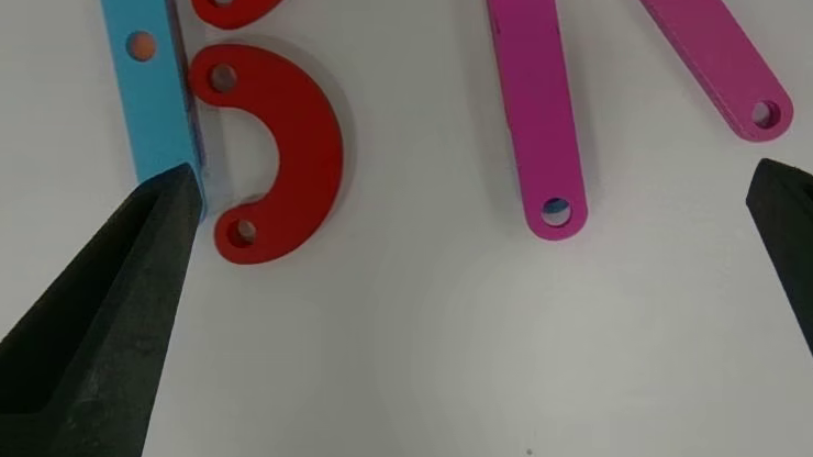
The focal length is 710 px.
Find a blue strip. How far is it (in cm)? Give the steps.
Position in the image: (136, 20)
Edge pixels: (106, 24), (175, 10)
Span in pixels = √((175 − 106)² + (24 − 10)²) = 70 px
Actual span ≈ 2.2 cm
Depth = focal length × actual span ÷ span in pixels = 710 × 2.2 ÷ 70 = 22.3 cm
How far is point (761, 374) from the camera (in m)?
0.241
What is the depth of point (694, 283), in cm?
23.7
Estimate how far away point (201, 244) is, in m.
0.242
